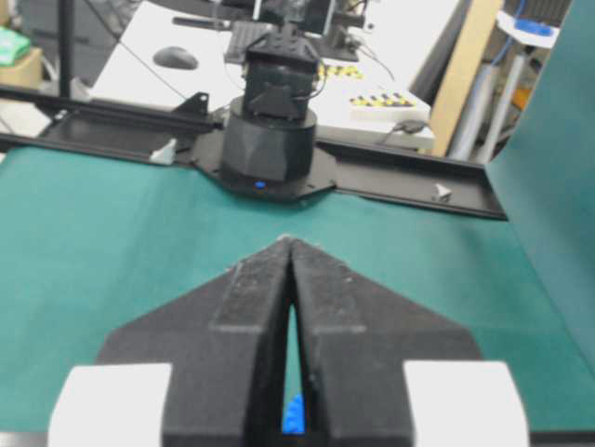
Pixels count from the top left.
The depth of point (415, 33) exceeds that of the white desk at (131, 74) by 72.5 centimetres.
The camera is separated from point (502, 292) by 71.5 centimetres.
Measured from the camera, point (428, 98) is 201.4 centimetres away.
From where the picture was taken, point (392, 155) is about 97.6 centimetres away.
